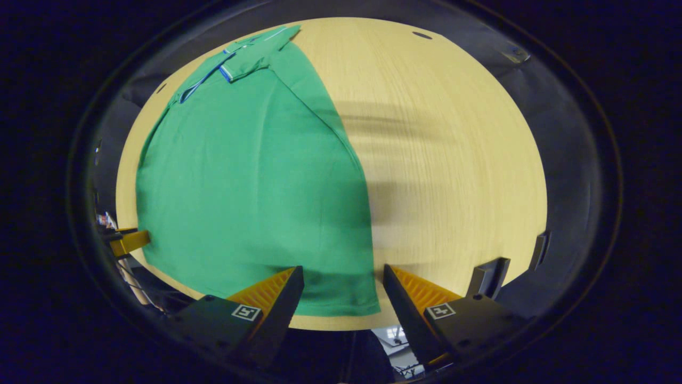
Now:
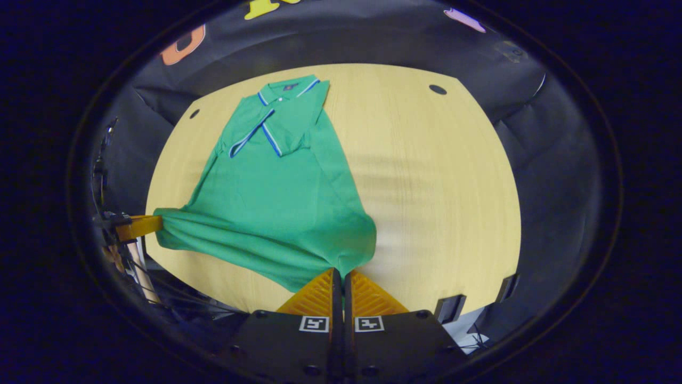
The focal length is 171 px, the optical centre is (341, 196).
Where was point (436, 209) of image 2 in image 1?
[451, 123]
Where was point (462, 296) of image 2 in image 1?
[504, 260]
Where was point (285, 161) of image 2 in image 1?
[237, 85]
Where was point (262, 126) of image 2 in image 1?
[219, 67]
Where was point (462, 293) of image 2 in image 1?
[501, 254]
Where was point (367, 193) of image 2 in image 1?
[346, 97]
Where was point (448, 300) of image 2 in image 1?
[488, 267]
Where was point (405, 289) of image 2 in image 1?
[429, 253]
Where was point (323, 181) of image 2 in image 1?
[279, 91]
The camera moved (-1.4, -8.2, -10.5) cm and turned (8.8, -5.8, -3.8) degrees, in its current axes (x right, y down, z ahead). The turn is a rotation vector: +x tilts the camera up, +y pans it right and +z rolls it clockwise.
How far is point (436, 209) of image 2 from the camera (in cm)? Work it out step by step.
Match in image 1: (451, 123)
Lens distortion: too large to triangulate
Depth ≈ 24.3 cm
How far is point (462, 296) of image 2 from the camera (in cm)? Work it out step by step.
Match in image 1: (504, 260)
Lens distortion: too large to triangulate
Depth ≈ 18.3 cm
